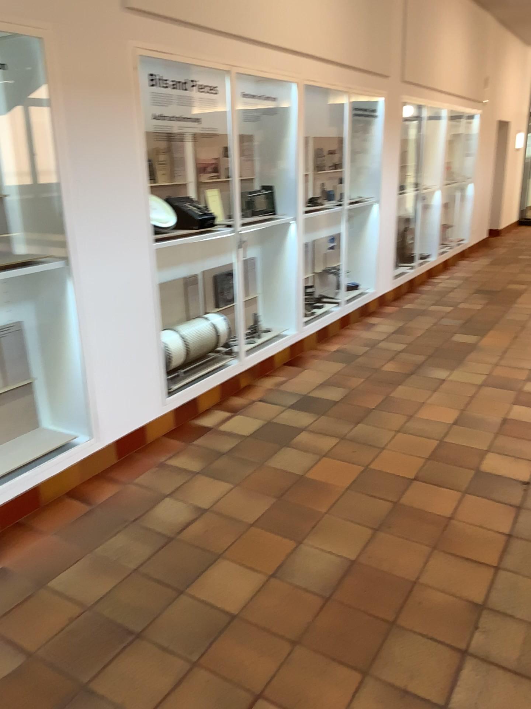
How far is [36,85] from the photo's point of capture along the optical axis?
8.99ft

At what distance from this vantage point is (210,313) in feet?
14.4

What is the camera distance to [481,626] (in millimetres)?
2072

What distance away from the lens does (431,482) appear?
9.77ft

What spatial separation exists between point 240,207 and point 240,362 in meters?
1.18

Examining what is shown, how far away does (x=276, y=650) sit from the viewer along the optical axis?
2.00 meters

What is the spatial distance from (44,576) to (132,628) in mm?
511

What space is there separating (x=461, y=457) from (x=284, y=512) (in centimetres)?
110

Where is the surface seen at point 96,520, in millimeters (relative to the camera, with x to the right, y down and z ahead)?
(-781, 810, 2742)

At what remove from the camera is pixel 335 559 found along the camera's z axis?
2436 millimetres

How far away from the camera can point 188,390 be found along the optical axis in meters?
3.86

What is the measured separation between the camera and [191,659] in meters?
1.97

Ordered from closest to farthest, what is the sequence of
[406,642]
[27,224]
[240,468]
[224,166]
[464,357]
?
[406,642] < [27,224] < [240,468] < [224,166] < [464,357]

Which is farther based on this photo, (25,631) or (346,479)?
(346,479)

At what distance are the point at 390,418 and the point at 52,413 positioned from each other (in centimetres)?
203

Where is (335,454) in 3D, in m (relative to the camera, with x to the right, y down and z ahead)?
(0.39, 0.60, 3.30)

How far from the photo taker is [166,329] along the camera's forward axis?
384cm

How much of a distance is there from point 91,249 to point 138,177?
504 mm

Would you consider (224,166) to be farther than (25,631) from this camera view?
Yes

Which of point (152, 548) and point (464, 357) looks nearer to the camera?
point (152, 548)

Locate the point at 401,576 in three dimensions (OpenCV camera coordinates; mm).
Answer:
(541, 906, 2326)

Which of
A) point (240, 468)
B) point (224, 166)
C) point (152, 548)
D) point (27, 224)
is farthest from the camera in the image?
point (224, 166)

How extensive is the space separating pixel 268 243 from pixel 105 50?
2.29 metres
